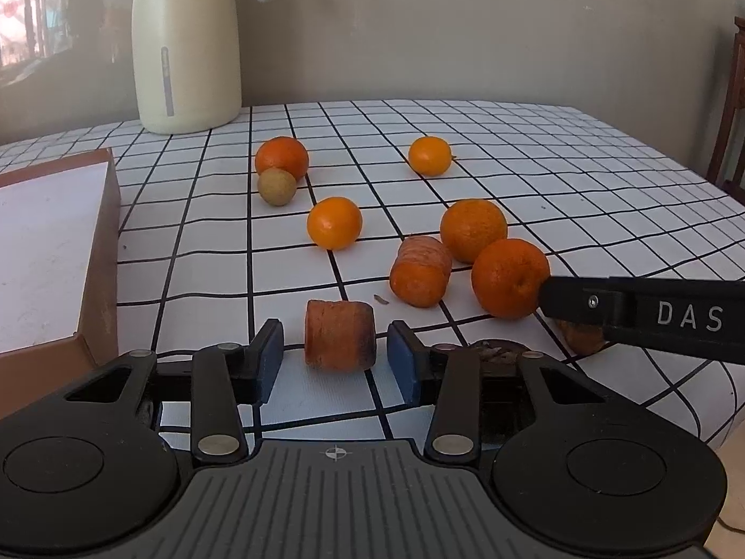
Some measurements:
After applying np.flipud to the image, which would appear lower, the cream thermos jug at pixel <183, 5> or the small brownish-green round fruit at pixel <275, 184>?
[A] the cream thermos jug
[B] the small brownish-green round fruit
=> [A] the cream thermos jug
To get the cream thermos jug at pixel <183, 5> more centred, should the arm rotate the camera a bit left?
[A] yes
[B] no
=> [A] yes
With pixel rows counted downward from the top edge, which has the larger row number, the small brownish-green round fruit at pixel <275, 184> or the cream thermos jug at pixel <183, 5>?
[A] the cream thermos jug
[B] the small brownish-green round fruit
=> [B] the small brownish-green round fruit
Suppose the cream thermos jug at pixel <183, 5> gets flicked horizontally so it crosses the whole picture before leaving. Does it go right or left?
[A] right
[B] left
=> [A] right
